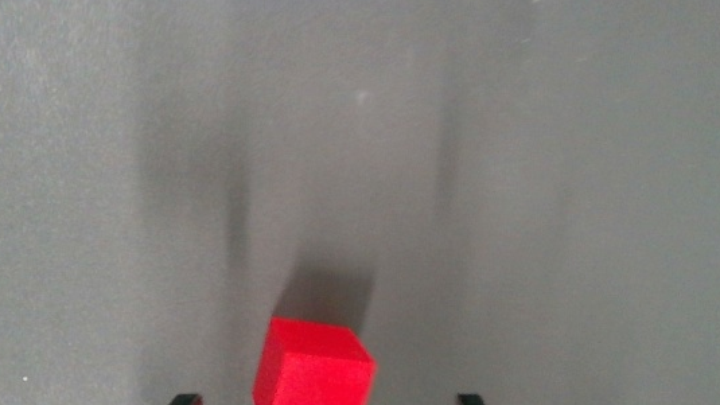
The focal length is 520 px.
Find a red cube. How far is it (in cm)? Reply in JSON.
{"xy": [314, 380], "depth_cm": 18.3}
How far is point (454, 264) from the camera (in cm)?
22.9
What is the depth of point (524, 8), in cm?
21.3
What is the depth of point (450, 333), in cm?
23.6
